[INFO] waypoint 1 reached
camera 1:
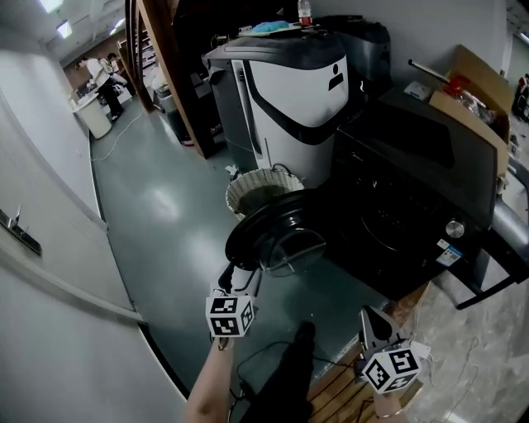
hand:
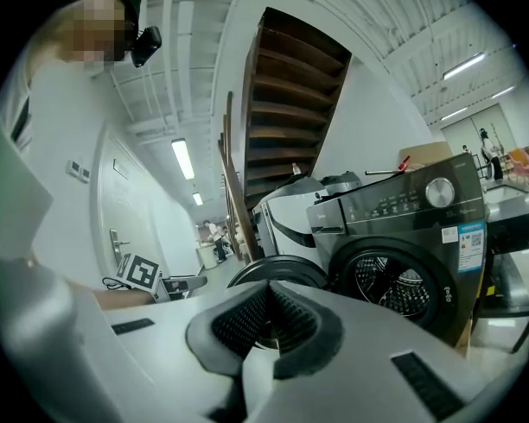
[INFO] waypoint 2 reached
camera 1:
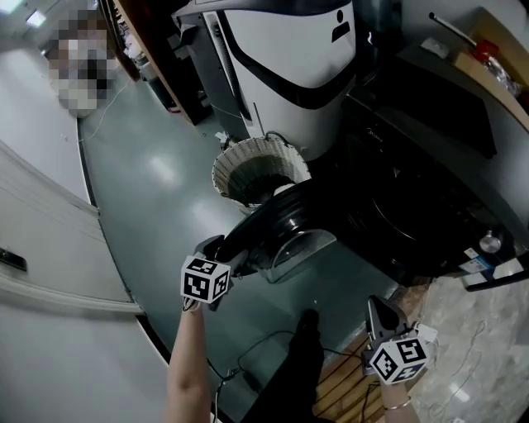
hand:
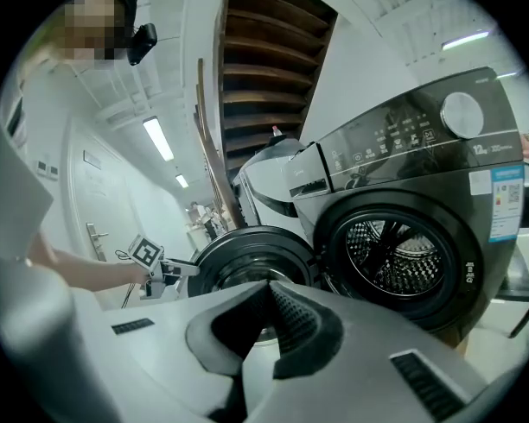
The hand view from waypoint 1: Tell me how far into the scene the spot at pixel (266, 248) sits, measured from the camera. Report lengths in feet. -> 4.1 ft.
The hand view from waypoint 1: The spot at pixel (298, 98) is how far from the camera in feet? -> 4.3 ft.
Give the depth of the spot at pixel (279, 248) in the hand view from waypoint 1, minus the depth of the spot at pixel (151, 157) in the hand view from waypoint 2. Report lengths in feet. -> -4.0 ft.
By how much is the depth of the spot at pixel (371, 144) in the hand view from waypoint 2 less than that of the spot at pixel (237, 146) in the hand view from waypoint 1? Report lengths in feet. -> 5.6 ft.
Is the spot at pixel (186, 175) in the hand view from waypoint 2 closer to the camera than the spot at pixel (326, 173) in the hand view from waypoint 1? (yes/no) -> No.
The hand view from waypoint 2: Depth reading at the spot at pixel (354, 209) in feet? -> 0.9 ft.
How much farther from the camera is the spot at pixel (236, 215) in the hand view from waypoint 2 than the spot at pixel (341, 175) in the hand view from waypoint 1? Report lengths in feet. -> 1.3 ft.
